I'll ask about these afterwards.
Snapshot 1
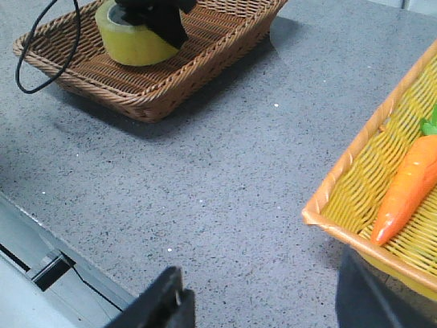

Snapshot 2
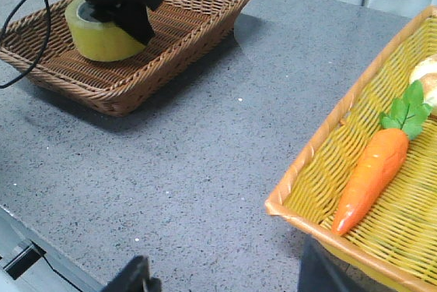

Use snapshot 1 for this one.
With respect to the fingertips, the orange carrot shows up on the right side of the frame.
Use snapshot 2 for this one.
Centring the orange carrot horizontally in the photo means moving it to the left.
